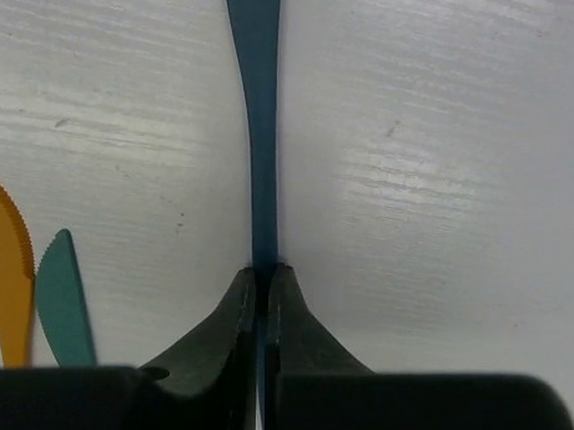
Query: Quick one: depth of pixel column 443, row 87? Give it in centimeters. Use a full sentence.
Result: Relative to the camera, pixel column 443, row 87 sits at a depth of 12.3 centimeters.
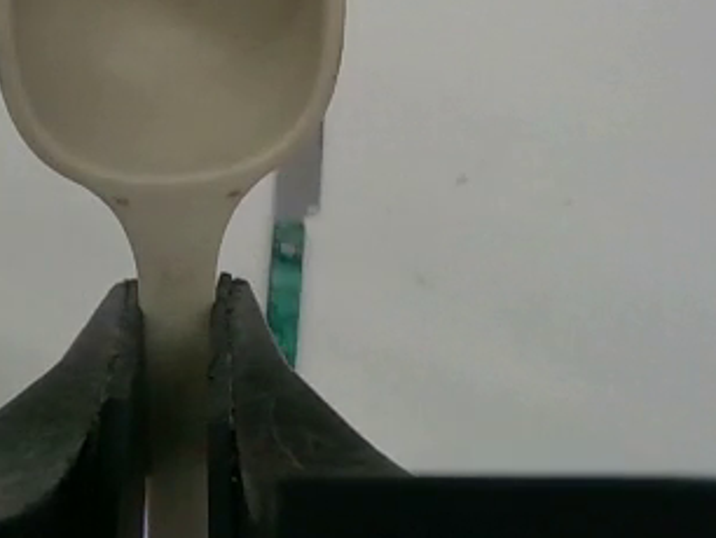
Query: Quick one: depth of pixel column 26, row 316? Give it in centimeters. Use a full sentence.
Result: Relative to the camera, pixel column 26, row 316 sits at a depth of 34.0 centimeters.
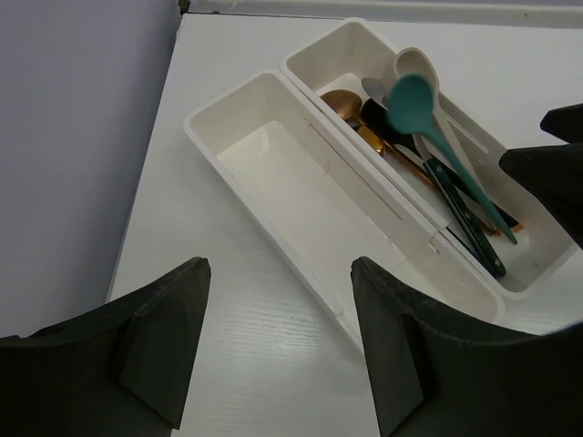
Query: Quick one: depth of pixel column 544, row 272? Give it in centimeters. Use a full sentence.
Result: Relative to the camera, pixel column 544, row 272 sits at a depth of 24.4 centimeters.
